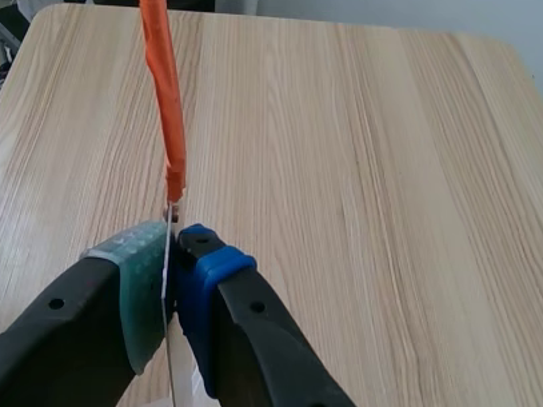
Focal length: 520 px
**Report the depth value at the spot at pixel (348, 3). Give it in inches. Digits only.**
45.3

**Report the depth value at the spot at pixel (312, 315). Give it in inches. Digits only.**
16.1

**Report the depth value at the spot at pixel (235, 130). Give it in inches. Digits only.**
21.2

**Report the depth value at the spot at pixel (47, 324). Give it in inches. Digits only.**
3.0

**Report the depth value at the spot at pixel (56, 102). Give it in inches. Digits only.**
21.0

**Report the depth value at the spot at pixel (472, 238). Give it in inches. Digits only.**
19.0

